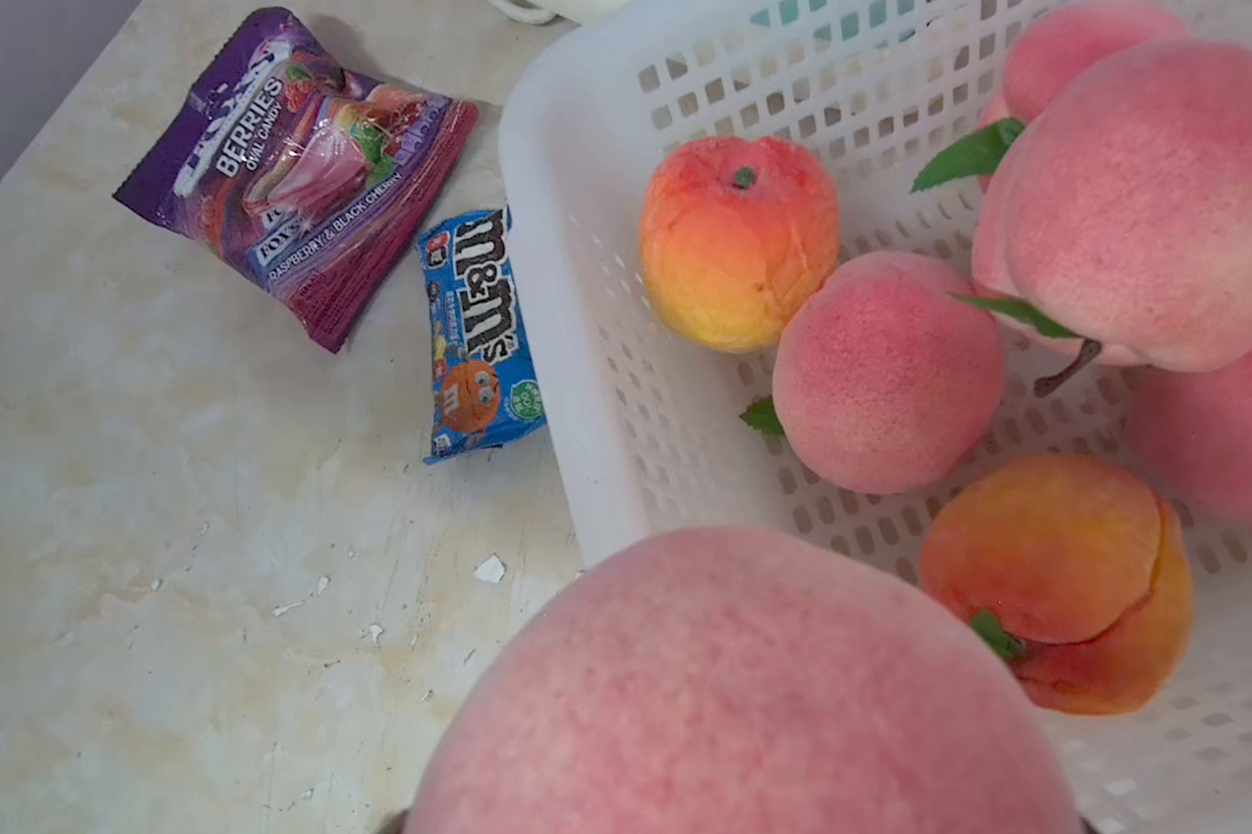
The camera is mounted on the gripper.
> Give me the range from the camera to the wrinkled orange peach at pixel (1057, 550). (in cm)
I'd estimate 18.0 centimetres.
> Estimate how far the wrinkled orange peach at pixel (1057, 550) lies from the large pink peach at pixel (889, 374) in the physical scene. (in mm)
It comes to 64 millimetres.
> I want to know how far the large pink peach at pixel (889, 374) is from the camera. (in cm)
I'd say 20.1 centimetres.
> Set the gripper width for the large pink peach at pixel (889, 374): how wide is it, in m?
0.067 metres or so.
